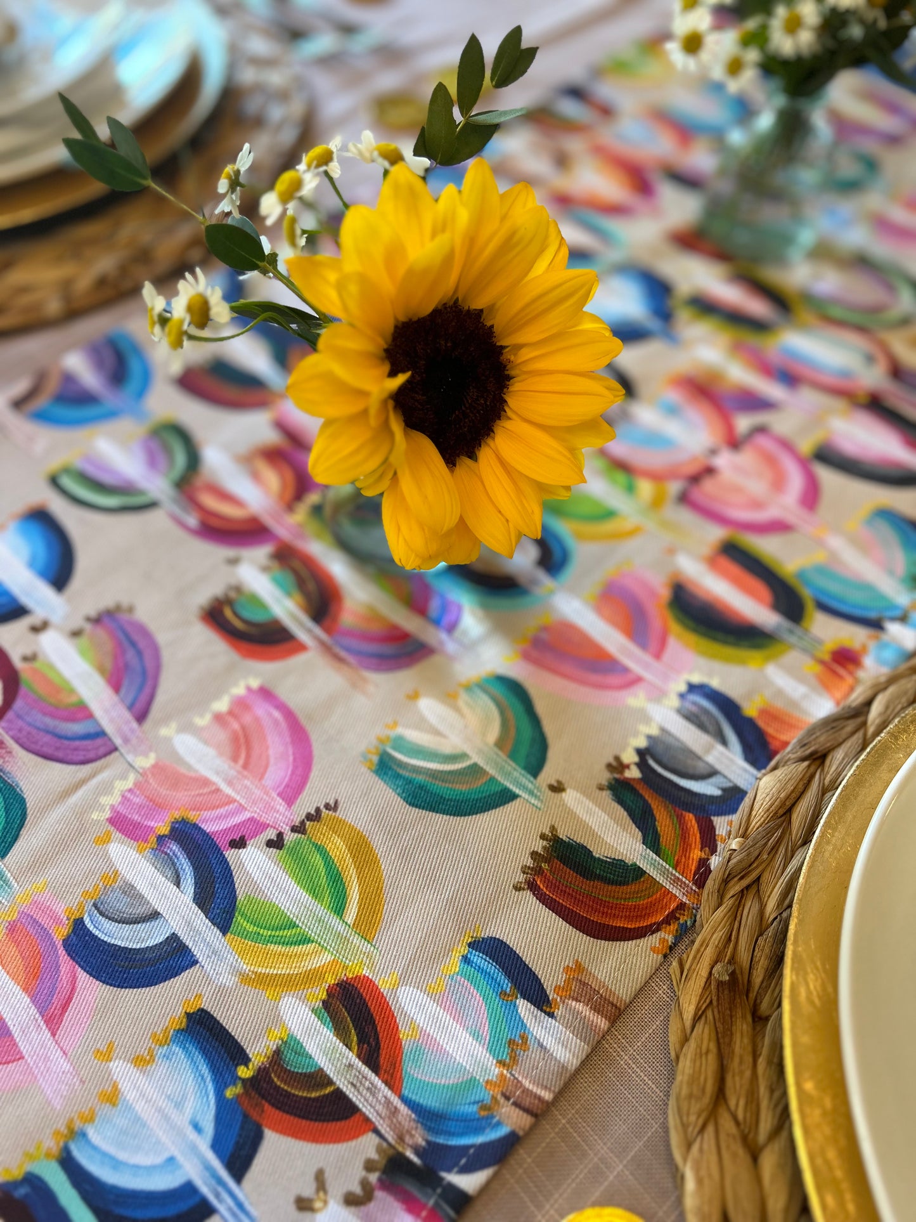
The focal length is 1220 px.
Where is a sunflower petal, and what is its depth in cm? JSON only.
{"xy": [561, 397], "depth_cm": 36.8}
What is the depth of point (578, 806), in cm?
40.6
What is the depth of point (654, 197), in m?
0.641
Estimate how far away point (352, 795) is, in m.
0.402
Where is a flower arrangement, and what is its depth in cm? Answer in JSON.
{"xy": [413, 319], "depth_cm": 34.8}
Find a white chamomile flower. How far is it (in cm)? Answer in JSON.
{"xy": [385, 154], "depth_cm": 35.4}
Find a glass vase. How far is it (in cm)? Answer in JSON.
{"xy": [772, 181], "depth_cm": 59.4}
